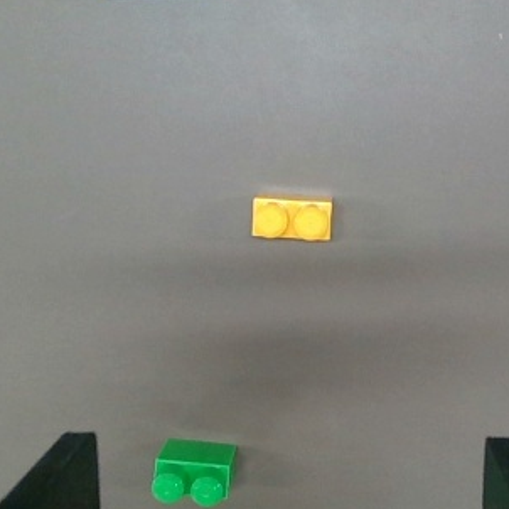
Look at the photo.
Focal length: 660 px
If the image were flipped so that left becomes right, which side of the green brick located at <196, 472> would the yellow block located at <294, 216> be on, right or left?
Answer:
Left.
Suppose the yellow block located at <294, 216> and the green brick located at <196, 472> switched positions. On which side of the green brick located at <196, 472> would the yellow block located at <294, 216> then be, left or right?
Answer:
Left.
